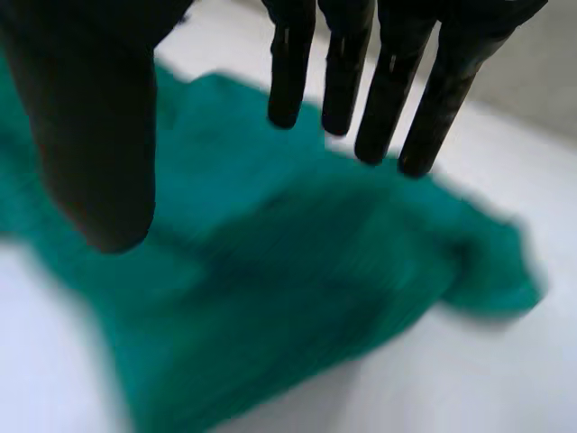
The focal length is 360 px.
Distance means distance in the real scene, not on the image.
The spot at [492, 94] and the spot at [339, 160] sit about 43.1 centimetres from each other.
The camera's distance to the spot at [64, 367] comes out to 17.1 centimetres.
Relative to the camera, the spot at [339, 160] sits at a depth of 34.0 centimetres.
Out of the spot at [164, 176] and the spot at [42, 326], closest to the camera is the spot at [42, 326].
